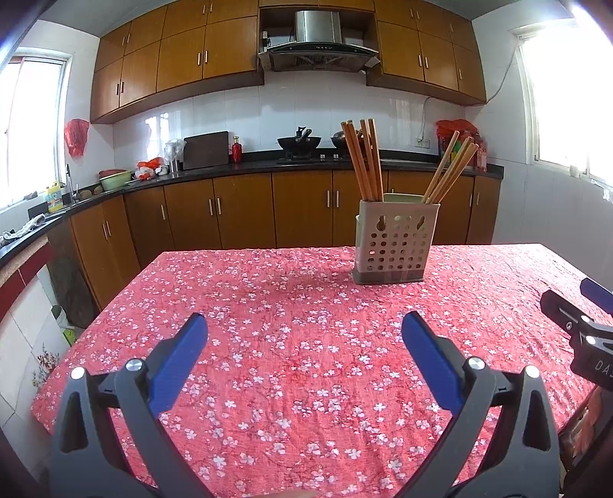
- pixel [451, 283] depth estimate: 0.377 metres.
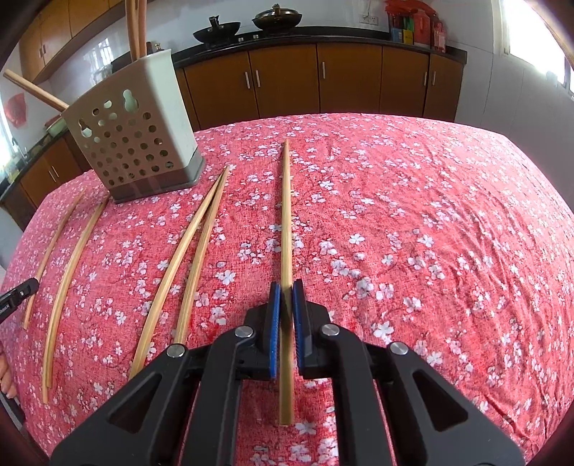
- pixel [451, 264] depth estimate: 0.128 metres.
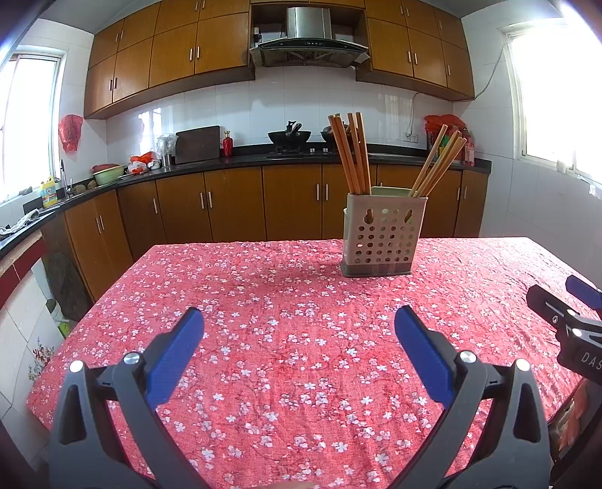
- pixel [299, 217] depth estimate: 1.539 metres.
